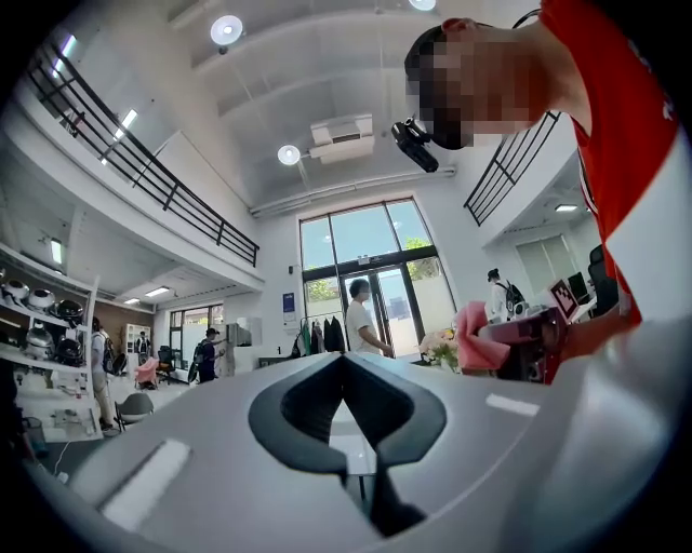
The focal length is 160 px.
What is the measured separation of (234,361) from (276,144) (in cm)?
577.2

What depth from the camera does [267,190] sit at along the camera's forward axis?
4870mm

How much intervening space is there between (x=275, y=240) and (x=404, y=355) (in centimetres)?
474.3

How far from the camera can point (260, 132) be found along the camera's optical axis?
124.13 inches

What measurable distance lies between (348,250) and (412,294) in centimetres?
209.5

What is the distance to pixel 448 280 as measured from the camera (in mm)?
3806

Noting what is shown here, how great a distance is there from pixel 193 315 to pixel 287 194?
5624 mm

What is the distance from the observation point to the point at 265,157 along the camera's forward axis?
12.559 feet

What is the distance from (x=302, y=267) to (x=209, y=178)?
339.0 cm

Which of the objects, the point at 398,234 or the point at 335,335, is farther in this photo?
the point at 398,234

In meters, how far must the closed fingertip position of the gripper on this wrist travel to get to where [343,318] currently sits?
3.96

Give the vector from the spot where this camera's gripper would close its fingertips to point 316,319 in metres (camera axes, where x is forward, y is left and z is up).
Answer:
(3.719, 0.643, -1.054)

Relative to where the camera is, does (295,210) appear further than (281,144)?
Yes

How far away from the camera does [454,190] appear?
4.46 metres

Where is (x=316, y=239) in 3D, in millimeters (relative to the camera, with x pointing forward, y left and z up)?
(4843, 796, 1044)

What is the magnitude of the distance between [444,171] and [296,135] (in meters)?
4.66

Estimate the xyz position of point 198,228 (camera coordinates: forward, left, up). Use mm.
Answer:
(2577, 2887, 907)

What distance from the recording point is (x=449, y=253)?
152.31 inches

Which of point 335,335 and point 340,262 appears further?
point 340,262

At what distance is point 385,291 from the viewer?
4038mm

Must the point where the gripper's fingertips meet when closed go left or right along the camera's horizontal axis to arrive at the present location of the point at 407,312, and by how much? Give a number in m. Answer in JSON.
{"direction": "right", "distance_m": 1.573}

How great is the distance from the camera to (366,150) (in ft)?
12.60

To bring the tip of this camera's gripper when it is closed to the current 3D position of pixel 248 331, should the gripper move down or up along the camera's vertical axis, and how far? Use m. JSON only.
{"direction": "down", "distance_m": 1.348}

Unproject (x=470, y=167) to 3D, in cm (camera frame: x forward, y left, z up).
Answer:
(342.3, -363.8, 300.4)

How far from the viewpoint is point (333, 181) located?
4947 mm
